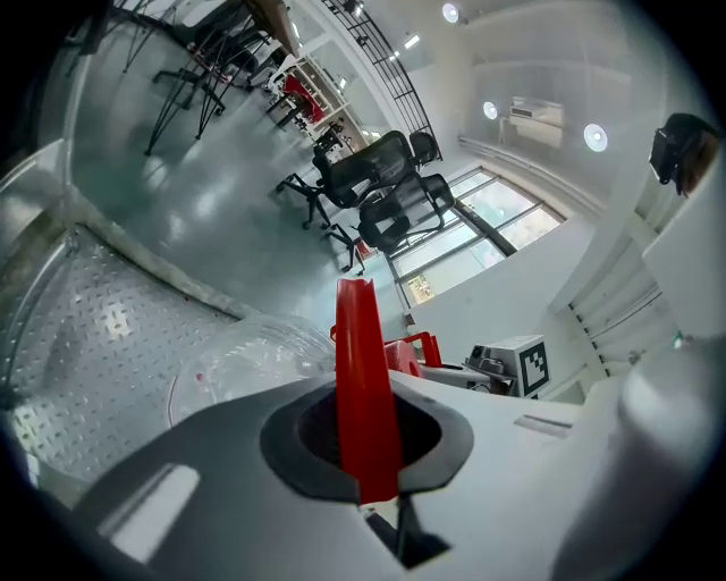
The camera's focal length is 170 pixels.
Operator: Which one is closer up, the spot at [328, 287] or the red bar near [364, 373]?
Robot: The red bar near [364, 373].
Operator: The spot at [323, 271] is how far from the camera? Round it.
Robot: Around 1.3 metres.
Operator: I'd like the distance from the camera to the spot at [477, 271]. Round it.
Robot: Around 3.3 metres.
Operator: Find the difference in distance from the camera, the spot at [479, 283] versus the spot at [463, 350]. Round it.
Robot: Around 0.4 metres.
Operator: How far is the spot at [467, 323] from where the picture was taken? Round it.
Robot: Around 2.7 metres.
Operator: What's the depth to the spot at [509, 238]? Round it.
Robot: Around 3.2 metres.
Operator: If you stretched a string from the spot at [509, 238] straight to the red bar near [364, 373], how long would it be? Round it.
Robot: Around 4.7 metres.
Operator: Quick check: how far is the spot at [463, 350] from the spot at [477, 271]? Round it.
Robot: Around 1.8 metres.
